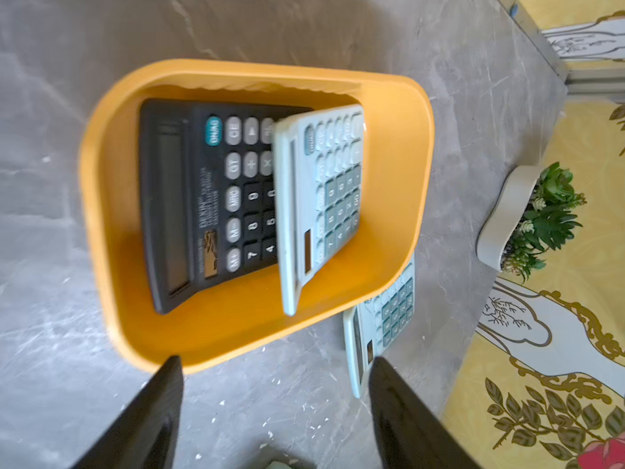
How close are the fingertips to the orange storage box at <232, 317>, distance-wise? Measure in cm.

11.9

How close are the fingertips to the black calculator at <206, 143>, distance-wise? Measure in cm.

13.0

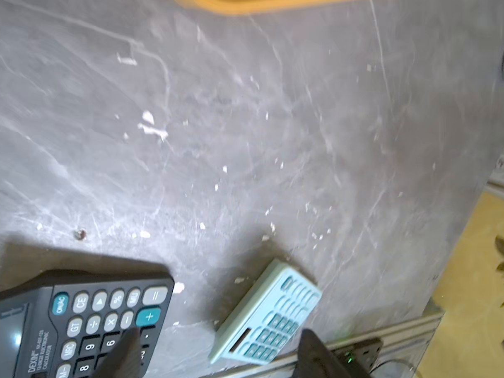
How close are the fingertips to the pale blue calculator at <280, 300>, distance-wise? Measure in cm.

24.4

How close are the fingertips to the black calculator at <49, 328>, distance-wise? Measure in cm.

17.7

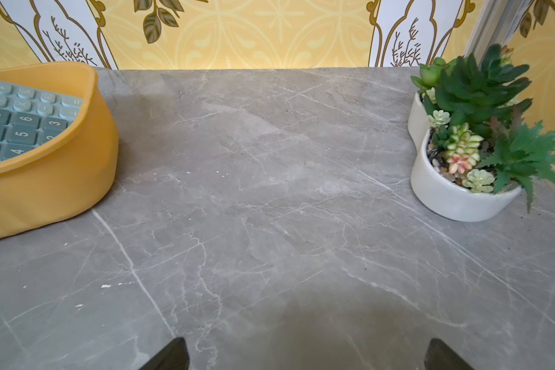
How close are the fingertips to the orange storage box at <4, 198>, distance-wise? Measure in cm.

23.0

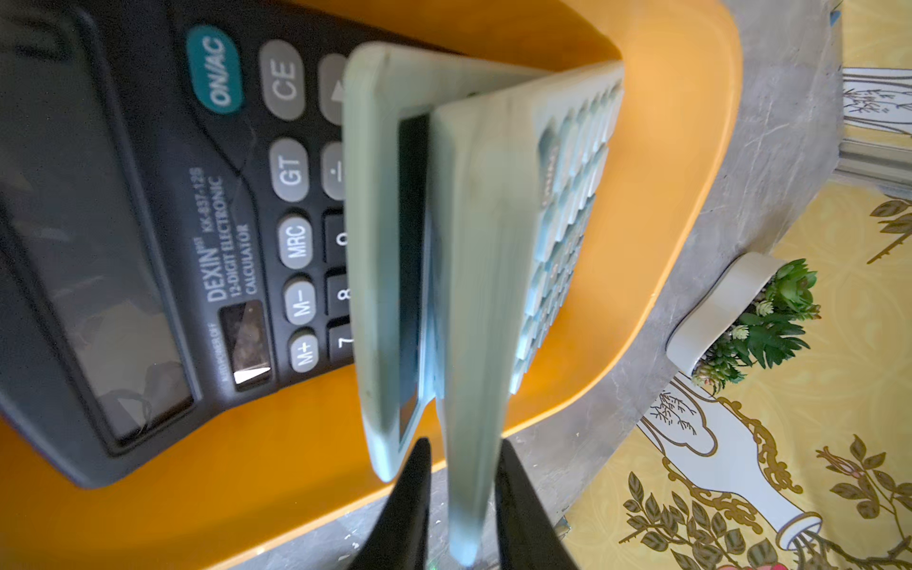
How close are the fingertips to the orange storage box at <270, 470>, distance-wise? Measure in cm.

7.1

